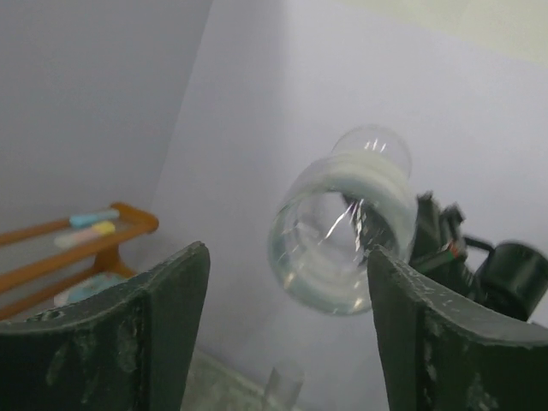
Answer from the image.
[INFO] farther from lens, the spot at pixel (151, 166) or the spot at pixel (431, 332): The spot at pixel (151, 166)
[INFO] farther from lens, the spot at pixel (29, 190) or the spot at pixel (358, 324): The spot at pixel (358, 324)
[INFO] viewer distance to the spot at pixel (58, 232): 612 mm
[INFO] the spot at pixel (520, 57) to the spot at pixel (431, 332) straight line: 839 mm
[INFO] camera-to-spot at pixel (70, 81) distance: 657 mm
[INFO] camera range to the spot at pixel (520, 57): 698 mm
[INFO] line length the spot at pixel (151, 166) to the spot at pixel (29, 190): 289 mm
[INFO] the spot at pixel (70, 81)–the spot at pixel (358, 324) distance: 730 mm
